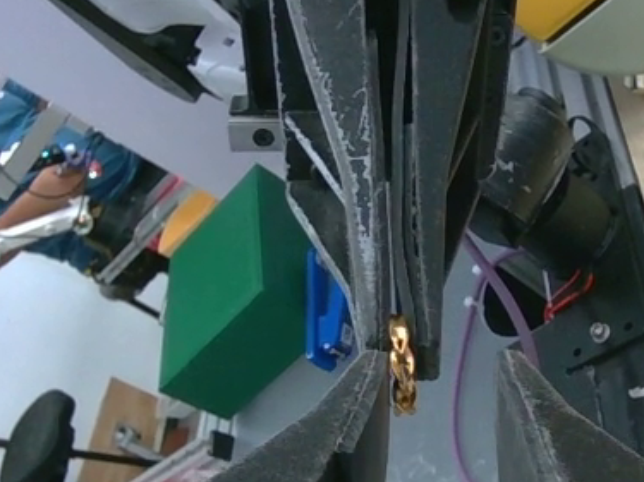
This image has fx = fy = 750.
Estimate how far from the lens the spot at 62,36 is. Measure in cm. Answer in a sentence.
The camera sees the spot at 62,36 at a depth of 94.2 cm.
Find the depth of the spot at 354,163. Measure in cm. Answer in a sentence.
Looking through the camera, the spot at 354,163 is about 15.7 cm away.
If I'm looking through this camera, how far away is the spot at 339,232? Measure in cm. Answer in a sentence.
Relative to the camera, the spot at 339,232 sits at a depth of 19.1 cm.
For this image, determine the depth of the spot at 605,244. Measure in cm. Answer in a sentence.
From the viewpoint of this photo, the spot at 605,244 is 49.6 cm away.
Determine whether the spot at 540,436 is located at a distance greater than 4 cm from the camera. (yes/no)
Yes
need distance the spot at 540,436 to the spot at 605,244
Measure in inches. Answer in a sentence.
Between the spot at 540,436 and the spot at 605,244, the distance is 17.3 in.
